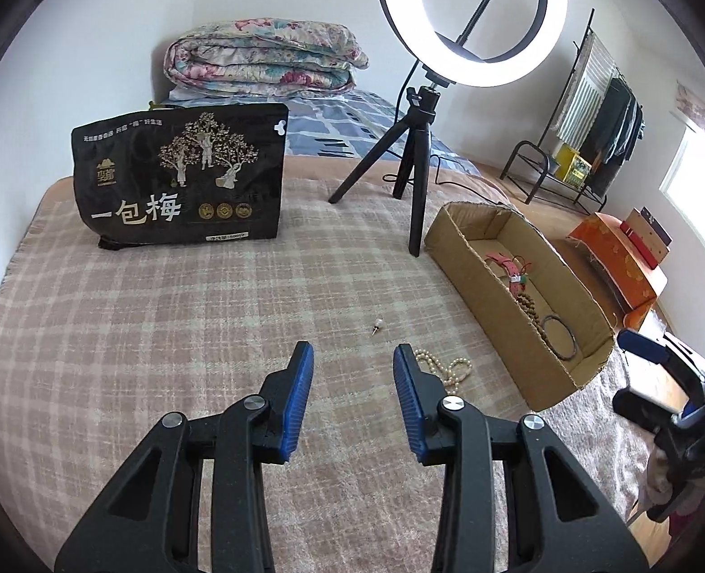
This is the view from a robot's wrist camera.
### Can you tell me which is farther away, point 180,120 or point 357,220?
Point 357,220.

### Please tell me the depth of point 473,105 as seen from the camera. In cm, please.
148.1 centimetres.

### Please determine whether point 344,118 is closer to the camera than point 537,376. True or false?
False.

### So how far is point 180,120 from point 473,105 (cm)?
197.8 centimetres.

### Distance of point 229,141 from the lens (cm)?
20.7 centimetres.

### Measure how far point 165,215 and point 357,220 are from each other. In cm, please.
23.5 centimetres.

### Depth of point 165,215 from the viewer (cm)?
22.8 centimetres.

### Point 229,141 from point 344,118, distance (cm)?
66.6 centimetres.

